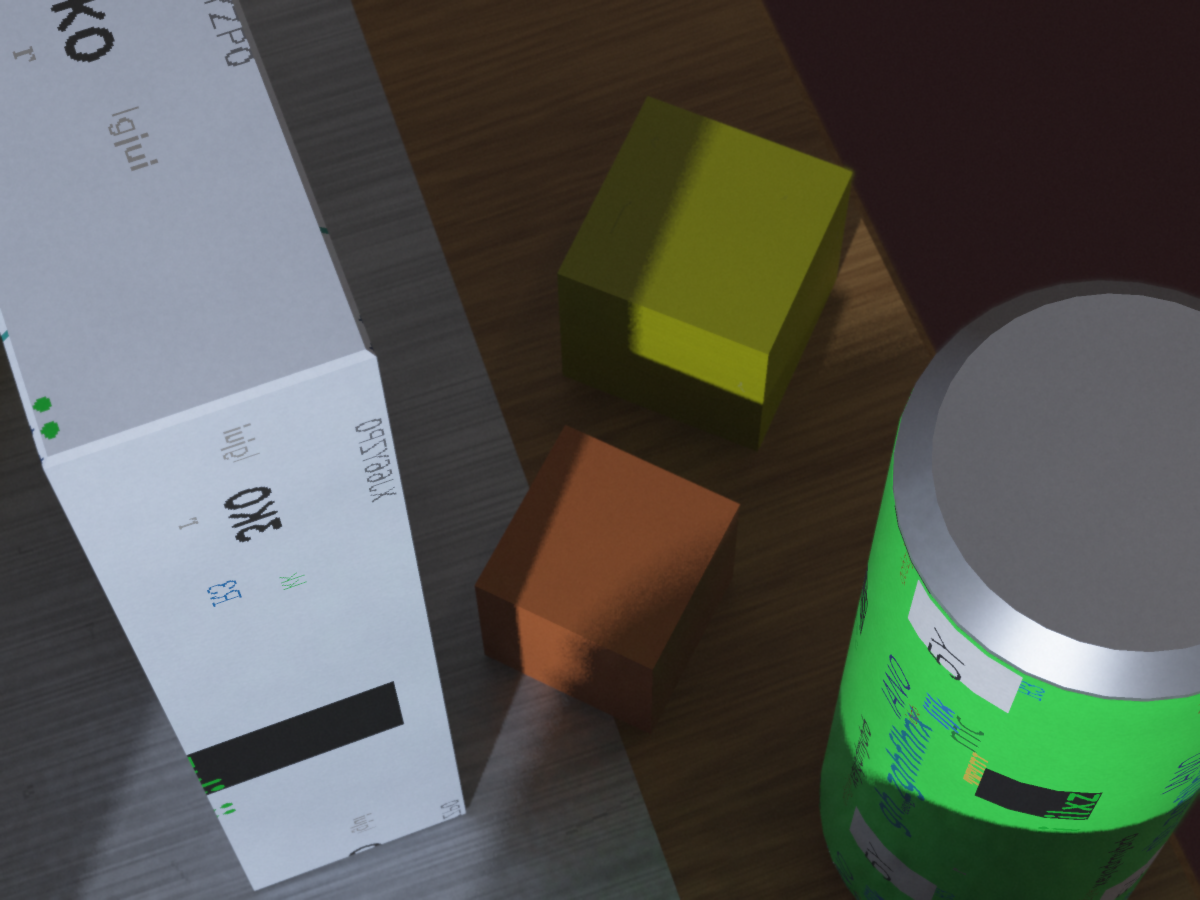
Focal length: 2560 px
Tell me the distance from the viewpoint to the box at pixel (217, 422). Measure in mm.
266
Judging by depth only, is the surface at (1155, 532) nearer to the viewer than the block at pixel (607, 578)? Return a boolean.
True
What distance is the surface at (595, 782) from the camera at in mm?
416
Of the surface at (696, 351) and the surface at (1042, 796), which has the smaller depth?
surface at (1042, 796)
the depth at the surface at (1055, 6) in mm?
1507
